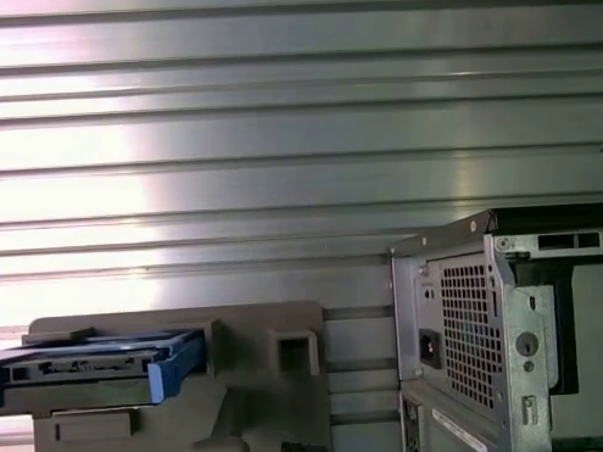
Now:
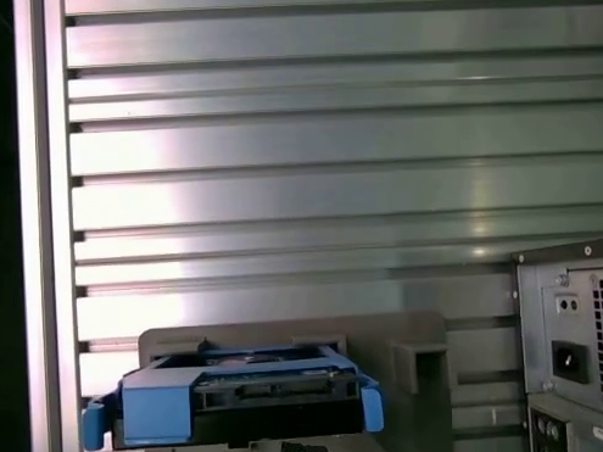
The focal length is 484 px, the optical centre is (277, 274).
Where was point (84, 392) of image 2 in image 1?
out of view
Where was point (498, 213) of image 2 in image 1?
[378, 207]
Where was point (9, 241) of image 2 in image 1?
out of view
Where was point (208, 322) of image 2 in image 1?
[99, 311]
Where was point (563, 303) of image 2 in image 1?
[426, 293]
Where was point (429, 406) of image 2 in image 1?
[307, 392]
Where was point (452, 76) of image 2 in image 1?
[334, 76]
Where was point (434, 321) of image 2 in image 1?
[312, 310]
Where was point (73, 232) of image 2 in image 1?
out of view
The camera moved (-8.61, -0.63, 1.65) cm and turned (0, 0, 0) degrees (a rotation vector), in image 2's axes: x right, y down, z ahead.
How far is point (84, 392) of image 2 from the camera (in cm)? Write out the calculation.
Same point in image 1: out of view, so can't triangulate
Depth ≈ 34.3 cm
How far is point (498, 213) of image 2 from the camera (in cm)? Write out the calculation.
Same point in image 1: (378, 207)
Lens distortion: small
With the camera's turn undone = (378, 207) rotated by (0, 0, 0) degrees = (378, 207)
Disparity in x = 378 - 498 = -120 px
Pixels from centre = 378 - 277 = 101 px
Depth = (focal length × move right - pixels from centre × move ahead) / disparity = (484 × (-8.61) - 101 × 1.65) / (-120) = (-4167.24 - 166.65) / (-120) = -4333.89 / (-120) = 36.1 cm
